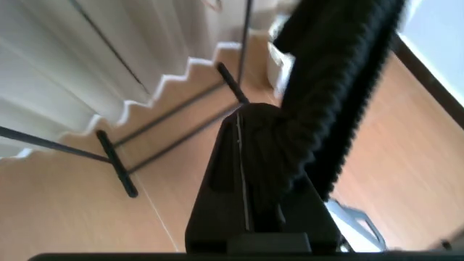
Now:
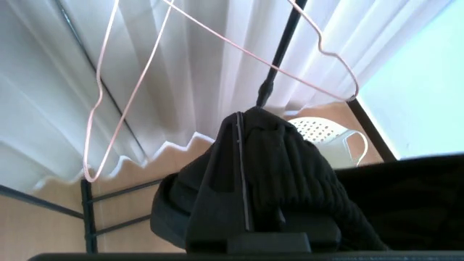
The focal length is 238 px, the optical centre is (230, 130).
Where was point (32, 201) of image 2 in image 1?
[59, 148]
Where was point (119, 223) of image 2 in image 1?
[145, 160]
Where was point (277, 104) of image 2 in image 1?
[266, 5]
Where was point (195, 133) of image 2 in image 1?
[189, 59]
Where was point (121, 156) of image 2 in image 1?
[125, 102]
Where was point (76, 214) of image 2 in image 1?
[103, 160]
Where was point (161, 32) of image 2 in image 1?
out of view
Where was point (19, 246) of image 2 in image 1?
[66, 198]
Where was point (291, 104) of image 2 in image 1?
[281, 1]
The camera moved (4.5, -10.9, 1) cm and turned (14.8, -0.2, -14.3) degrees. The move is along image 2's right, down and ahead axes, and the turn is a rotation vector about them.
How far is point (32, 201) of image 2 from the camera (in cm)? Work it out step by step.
Same point in image 1: (59, 148)
Lens distortion: small
Without the rotation = (59, 148) rotated by (-14.8, 0.2, 14.3) degrees = (48, 166)
Parallax in y = 166 - 201 = -35 px
Pixels from centre = 166 - 130 = 36 px
Depth = (focal length · move down - pixels from centre · move ahead) / parallax = (238 · (-10.9) - 36 · 1) / (-35) = (-2594.2 - 36) / (-35) = -2630.2 / (-35) = 75.1 cm
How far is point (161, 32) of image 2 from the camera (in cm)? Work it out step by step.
Same point in image 1: out of view, so can't triangulate
Depth ≈ 66.5 cm
